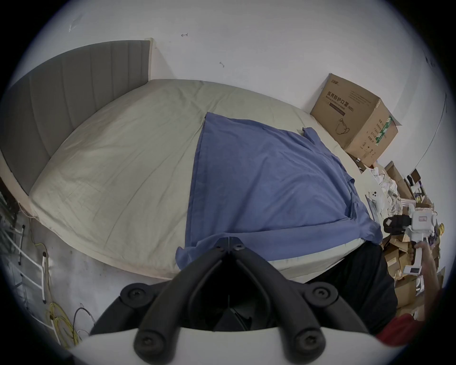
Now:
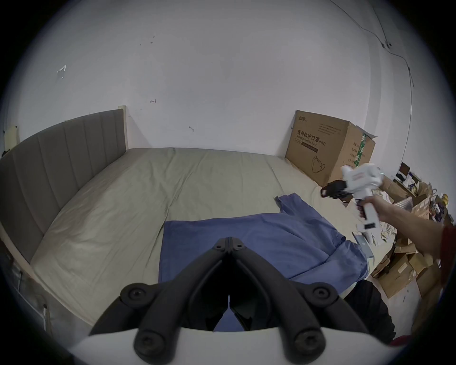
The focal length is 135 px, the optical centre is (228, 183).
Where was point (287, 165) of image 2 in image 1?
[312, 120]
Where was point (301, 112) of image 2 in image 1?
[335, 76]
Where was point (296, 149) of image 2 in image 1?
[324, 108]
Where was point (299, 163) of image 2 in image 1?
[324, 121]
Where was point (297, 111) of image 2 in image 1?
[330, 74]
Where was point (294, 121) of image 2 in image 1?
[325, 82]
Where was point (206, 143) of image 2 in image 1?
[235, 81]
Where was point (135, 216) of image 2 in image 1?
[165, 122]
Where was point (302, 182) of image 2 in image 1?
[325, 137]
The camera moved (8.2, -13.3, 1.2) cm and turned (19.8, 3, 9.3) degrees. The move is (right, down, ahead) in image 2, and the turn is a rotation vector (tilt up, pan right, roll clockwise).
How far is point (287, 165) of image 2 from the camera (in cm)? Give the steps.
Match in image 1: (312, 120)
Lens distortion: too large to triangulate
Depth ≈ 107.2 cm
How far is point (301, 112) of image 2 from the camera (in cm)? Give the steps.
Match in image 1: (335, 76)
Lens distortion: too large to triangulate
Depth ≈ 100.7 cm
